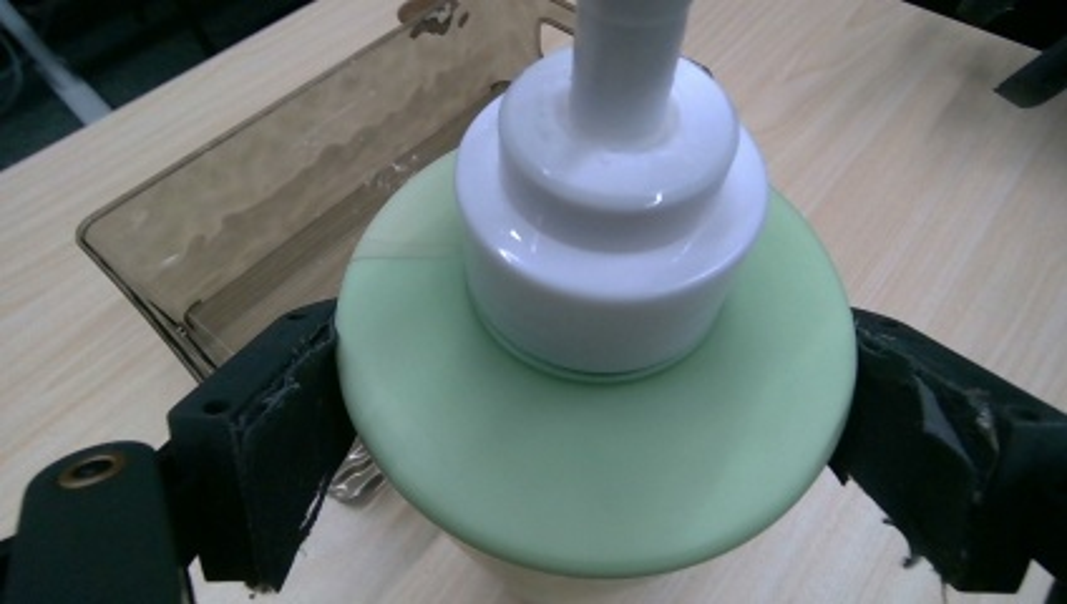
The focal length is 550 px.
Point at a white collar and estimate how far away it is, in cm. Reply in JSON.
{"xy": [612, 215], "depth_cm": 5.9}
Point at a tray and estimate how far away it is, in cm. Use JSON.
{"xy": [252, 227], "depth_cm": 29.8}
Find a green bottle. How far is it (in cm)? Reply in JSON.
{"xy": [592, 426], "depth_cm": 7.5}
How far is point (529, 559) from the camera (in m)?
0.07
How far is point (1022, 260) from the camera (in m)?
0.30
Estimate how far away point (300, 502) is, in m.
0.08
